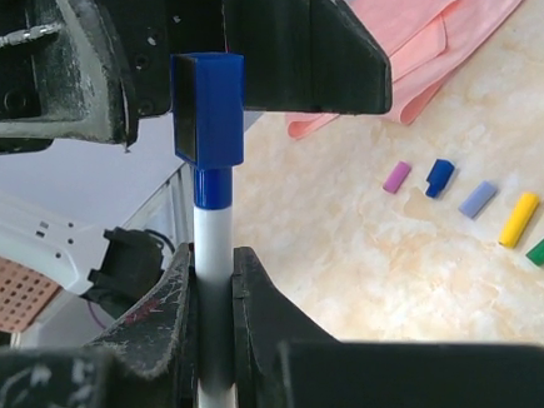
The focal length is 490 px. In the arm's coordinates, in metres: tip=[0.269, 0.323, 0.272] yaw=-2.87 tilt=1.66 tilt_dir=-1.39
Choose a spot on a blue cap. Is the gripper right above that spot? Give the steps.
Blue cap: pixel (440, 174)
Going straight down, the gripper lands at: (224, 252)
Offset right in the image ≈ 0.019 m
Offset up in the image ≈ 0.216 m
Image right, in the arm's axes = (cos(yaw), sin(yaw)) = (cos(-2.87), sin(-2.87)) = (-0.963, -0.268)
Image up, in the arm's axes = (-sin(yaw), cos(yaw)) = (0.268, -0.963)
Move = offset right × image right + offset up × image up = 0.019 × (-0.963, -0.268) + 0.216 × (0.268, -0.963) = (0.040, -0.213) m
New position = tip + move = (0.269, 0.323) + (0.040, -0.213) = (0.309, 0.110) m
Length of the move = √(0.040² + (-0.213)²) = 0.217 m
Lined up (within 0.02 m)? 0.217 ≥ 0.02, so no
